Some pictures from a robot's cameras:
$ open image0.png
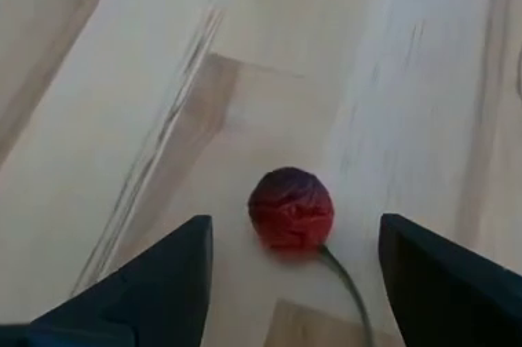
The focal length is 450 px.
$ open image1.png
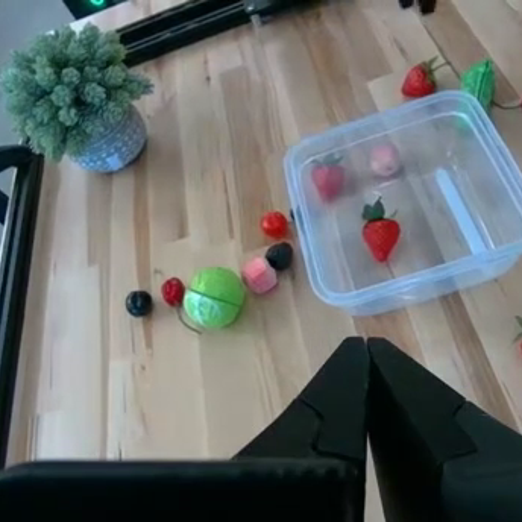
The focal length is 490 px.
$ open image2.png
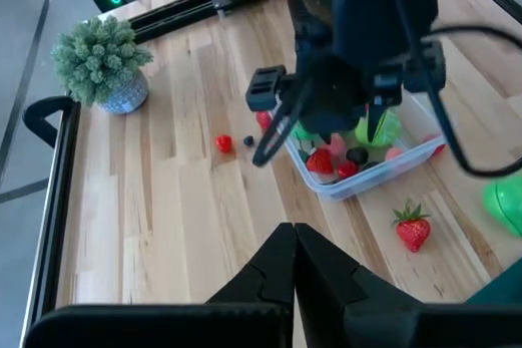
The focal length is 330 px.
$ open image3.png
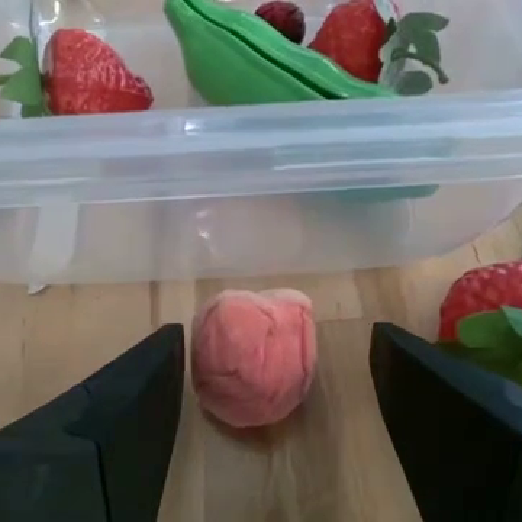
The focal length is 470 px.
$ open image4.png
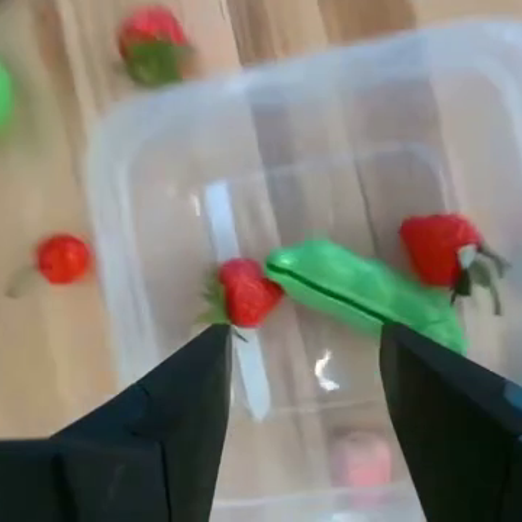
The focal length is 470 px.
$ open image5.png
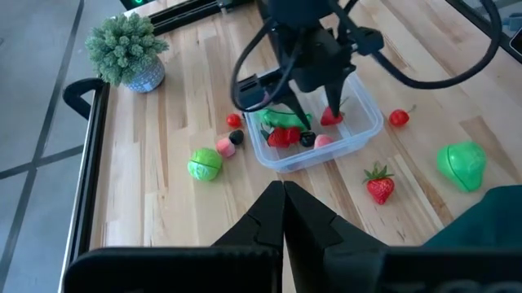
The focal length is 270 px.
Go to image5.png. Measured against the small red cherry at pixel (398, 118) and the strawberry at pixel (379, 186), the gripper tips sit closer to the strawberry.
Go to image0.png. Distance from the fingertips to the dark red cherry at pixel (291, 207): 1.0 centimeters.
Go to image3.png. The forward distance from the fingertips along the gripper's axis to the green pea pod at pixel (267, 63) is 4.4 centimeters.
